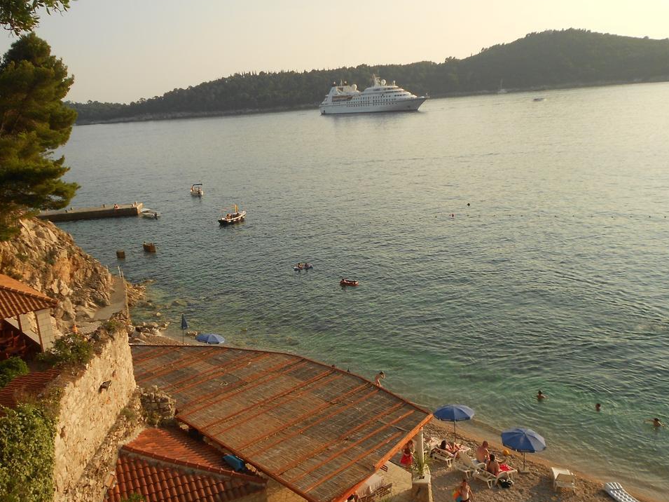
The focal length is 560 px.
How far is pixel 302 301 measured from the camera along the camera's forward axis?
36.2 m

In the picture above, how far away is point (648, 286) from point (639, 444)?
55.9 feet

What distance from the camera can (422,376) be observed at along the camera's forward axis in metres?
26.4

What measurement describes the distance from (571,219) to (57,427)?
4968 cm

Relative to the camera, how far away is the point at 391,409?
14808 mm

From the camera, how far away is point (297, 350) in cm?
2955

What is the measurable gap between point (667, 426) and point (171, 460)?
1914 cm

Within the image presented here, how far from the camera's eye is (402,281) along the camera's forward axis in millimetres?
38677

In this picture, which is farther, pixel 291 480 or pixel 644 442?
pixel 644 442

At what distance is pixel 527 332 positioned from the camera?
30.1 metres

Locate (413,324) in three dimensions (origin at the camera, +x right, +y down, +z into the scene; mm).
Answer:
(4437, 4174, 31610)

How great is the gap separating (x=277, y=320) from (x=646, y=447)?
1965 cm

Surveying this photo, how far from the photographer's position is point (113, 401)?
13.1m

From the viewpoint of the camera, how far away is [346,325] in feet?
106

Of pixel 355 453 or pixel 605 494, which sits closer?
pixel 355 453

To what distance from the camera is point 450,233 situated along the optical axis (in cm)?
5002

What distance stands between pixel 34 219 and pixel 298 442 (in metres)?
26.7

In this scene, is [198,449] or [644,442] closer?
[198,449]

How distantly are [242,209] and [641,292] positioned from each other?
44505 millimetres

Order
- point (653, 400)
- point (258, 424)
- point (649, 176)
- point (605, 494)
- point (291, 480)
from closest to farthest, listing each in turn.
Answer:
1. point (291, 480)
2. point (258, 424)
3. point (605, 494)
4. point (653, 400)
5. point (649, 176)

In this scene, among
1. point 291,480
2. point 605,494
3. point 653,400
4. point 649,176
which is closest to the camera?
point 291,480

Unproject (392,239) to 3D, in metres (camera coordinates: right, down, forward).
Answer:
(5.05, -1.00, 49.16)

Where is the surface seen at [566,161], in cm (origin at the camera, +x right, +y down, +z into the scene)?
(3246, -1251, 8009)
